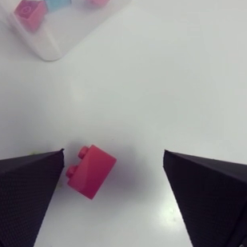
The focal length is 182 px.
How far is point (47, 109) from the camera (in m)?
0.15
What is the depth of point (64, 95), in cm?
15.6
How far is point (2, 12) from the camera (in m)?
0.19
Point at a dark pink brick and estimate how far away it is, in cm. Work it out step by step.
Pixel: (92, 169)
Edges: (78, 163), (104, 179)
Apparent span = √((104 - 78)² + (179 - 163)²) = 31 px
Real span ≈ 1.9 cm
Distance from the camera = focal length × real span / apparent span = 182 × 1.9 / 31 = 11.2 cm
